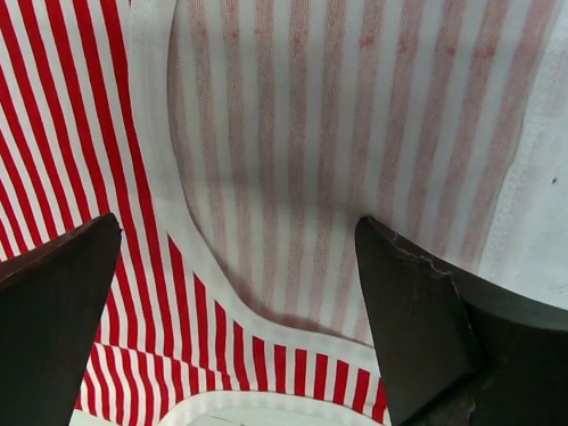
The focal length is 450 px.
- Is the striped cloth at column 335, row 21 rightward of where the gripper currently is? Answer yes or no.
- yes
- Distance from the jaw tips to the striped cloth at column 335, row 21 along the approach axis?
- 1.0 in
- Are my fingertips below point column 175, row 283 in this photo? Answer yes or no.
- no
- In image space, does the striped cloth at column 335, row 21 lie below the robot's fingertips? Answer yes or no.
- no
